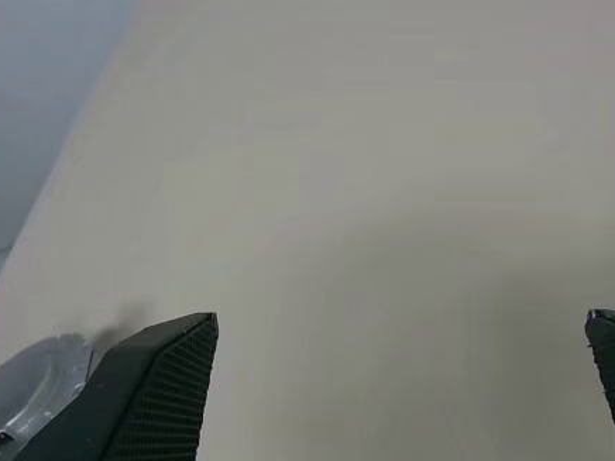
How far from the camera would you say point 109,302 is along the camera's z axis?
40.1cm

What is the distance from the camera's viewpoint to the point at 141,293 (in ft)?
1.222

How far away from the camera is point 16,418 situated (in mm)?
302

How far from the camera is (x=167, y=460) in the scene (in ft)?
0.247

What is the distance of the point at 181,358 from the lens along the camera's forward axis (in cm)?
8.3
